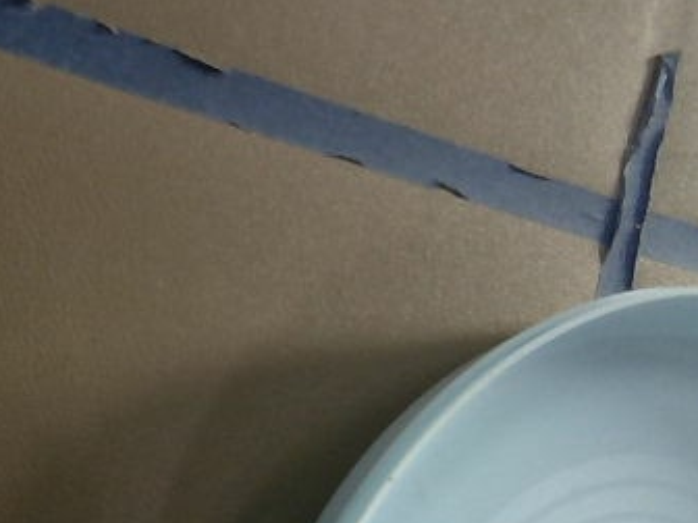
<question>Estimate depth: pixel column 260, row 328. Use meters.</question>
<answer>About 0.173 m</answer>
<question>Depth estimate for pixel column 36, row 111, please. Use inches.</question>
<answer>About 6.0 in</answer>
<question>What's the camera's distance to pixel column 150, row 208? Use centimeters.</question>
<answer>About 16.3 cm</answer>
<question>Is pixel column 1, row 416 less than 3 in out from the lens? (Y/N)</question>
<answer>N</answer>
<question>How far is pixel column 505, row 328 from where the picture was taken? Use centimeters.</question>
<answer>About 20.1 cm</answer>
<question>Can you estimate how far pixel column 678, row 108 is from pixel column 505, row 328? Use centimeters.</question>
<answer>About 6.5 cm</answer>
